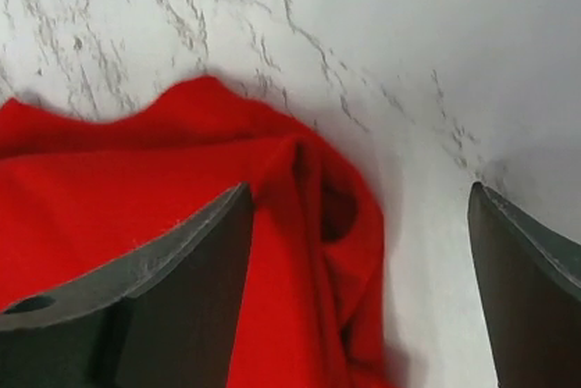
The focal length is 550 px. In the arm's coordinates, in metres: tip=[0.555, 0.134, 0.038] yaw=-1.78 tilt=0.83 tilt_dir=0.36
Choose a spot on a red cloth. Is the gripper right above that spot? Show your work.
Red cloth: at (46, 195)
Where the gripper would land: (394, 183)
Offset right in the picture ≈ -0.137 m
Offset up in the picture ≈ -0.018 m
Picture right, in the arm's axes = (cos(yaw), sin(yaw)) = (cos(-1.78), sin(-1.78)) = (-0.208, -0.978)
Picture up, in the arm's axes = (-sin(yaw), cos(yaw)) = (0.978, -0.208)
Move = offset right * picture right + offset up * picture up = -0.137 * (-0.208, -0.978) + (-0.018) * (0.978, -0.208) = (0.011, 0.138) m
New position = tip + move = (0.555, 0.134) + (0.011, 0.138) = (0.566, 0.272) m
Length of the move = sqrt(0.011^2 + 0.138^2) = 0.138 m
Lined up (within 0.02 m)? 0.138 >= 0.02, so no
